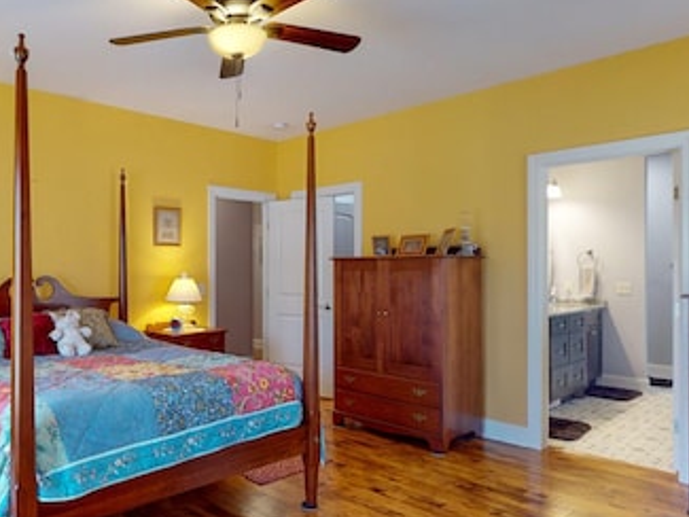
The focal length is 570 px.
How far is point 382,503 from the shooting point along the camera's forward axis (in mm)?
3263

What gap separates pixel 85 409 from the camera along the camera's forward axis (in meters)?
2.17

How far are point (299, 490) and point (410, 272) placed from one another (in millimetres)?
1827

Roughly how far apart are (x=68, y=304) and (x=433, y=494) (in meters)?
2.89

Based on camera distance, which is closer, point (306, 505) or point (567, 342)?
point (306, 505)

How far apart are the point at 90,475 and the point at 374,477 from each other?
200 centimetres

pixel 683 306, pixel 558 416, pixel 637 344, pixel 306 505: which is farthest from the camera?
pixel 637 344

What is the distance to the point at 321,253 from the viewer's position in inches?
220

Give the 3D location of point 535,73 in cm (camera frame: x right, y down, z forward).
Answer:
(128, -131, 445)

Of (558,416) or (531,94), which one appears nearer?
(531,94)

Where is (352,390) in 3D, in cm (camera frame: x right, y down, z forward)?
(3, 108, 473)

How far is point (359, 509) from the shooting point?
3.15m

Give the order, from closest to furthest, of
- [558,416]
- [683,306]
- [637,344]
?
[683,306] → [558,416] → [637,344]

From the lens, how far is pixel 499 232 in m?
4.70

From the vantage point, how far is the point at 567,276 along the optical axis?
729 centimetres

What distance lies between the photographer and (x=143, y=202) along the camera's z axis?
477 centimetres

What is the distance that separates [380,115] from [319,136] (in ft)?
2.43

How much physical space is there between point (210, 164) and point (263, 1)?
123 inches

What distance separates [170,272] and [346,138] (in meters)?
2.10

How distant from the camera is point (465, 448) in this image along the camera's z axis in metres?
4.41

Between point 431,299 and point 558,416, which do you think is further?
point 558,416

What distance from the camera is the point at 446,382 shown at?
427 cm

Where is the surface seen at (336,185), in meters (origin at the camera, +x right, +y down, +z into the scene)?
(-0.13, -0.71, 5.61)
